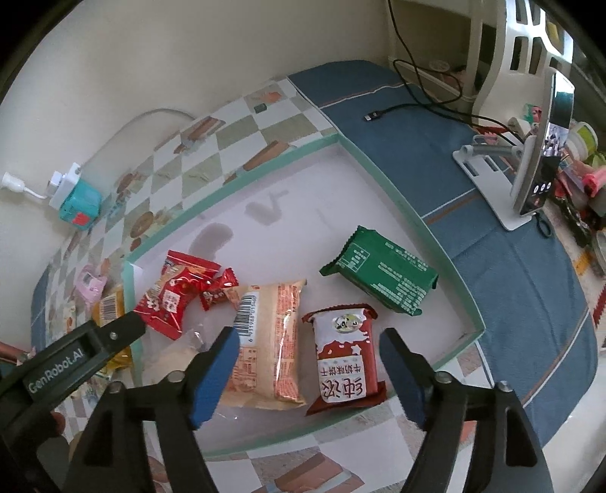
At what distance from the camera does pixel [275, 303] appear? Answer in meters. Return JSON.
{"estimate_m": 0.16}

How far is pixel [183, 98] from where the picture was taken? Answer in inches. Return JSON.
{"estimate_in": 12}

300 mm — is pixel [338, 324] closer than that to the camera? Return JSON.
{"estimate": true}

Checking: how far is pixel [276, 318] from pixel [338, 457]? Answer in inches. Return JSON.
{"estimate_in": 5}

